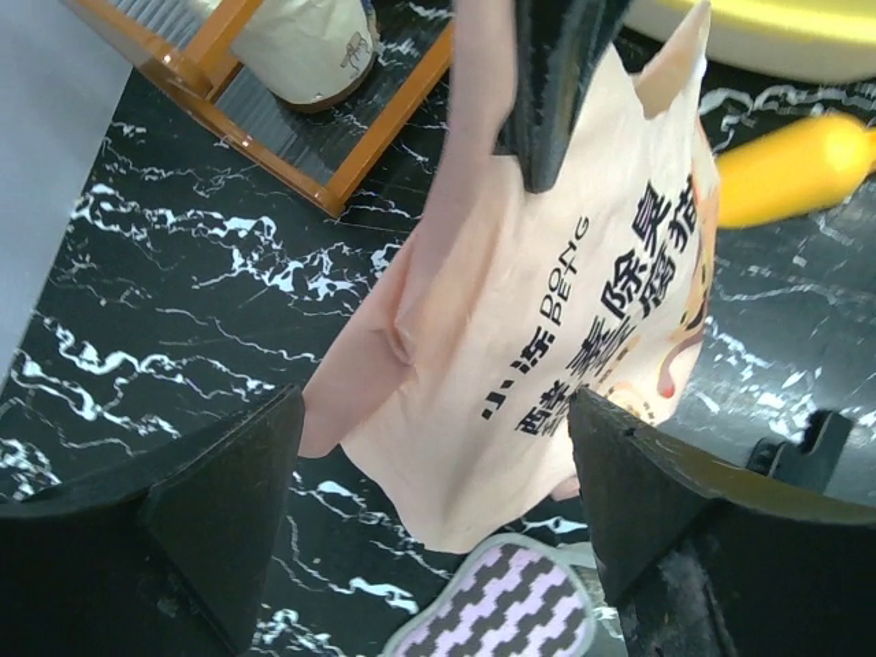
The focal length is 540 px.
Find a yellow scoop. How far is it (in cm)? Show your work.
Pixel: (804, 167)
Edge pixels: (783, 129), (806, 211)
Apparent size = sqrt((806 - 783)^2 + (211 - 129)^2) = 85 px
Actual size ≈ 5.7 cm
Distance = focal length * actual size / apparent size = 540 * 5.7 / 85 = 36.2 cm
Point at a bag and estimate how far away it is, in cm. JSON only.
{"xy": [522, 297], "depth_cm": 14.7}
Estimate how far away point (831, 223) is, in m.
0.368
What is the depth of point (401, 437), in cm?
16.4
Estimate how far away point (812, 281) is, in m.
0.364
